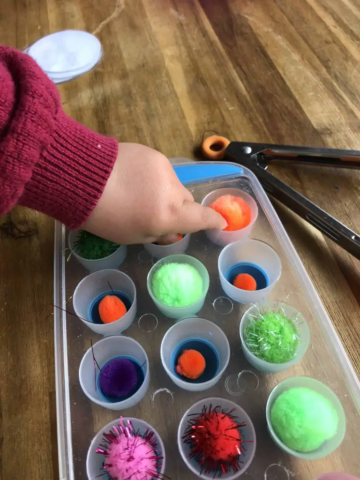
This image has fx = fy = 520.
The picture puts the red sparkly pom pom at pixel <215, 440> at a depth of 10.8 inches.
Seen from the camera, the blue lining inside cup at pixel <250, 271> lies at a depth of 13.8 inches.
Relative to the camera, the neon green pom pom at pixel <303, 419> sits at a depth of 10.8 inches.
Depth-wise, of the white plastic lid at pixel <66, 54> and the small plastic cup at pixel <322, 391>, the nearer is the small plastic cup.
